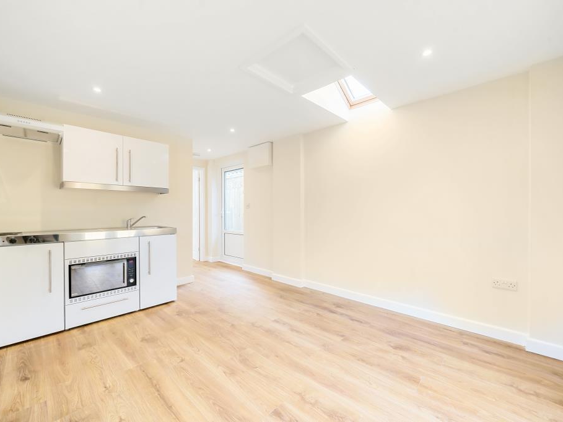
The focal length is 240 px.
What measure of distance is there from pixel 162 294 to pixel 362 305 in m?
2.62

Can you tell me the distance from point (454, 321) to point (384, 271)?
835 millimetres

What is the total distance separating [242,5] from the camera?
149 cm

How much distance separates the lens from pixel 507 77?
2.31 meters

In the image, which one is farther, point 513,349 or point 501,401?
point 513,349

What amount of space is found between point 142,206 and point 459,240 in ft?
13.4

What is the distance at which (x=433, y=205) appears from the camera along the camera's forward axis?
2.73 metres

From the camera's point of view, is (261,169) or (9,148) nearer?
(9,148)

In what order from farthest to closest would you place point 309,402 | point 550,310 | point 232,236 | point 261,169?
point 232,236 → point 261,169 → point 550,310 → point 309,402

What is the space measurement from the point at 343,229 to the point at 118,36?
124 inches

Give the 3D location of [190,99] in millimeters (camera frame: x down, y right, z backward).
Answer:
(-1259, -1027, -2698)

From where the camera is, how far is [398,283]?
2970 millimetres

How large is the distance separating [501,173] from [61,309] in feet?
14.9

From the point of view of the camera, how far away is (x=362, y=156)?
10.9ft

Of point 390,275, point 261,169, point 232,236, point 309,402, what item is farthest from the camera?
point 232,236

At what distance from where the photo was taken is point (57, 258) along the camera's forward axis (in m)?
2.40

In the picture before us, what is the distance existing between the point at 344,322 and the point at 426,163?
2024 millimetres

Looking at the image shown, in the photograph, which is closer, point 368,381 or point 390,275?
point 368,381

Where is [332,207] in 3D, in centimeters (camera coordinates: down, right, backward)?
(-5, 77, -365)

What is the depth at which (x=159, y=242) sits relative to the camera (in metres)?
3.12

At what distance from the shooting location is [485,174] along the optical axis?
2417 millimetres

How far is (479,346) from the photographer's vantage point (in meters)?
2.21

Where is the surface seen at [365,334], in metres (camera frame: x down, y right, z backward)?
(1.23, 0.84, -2.41)
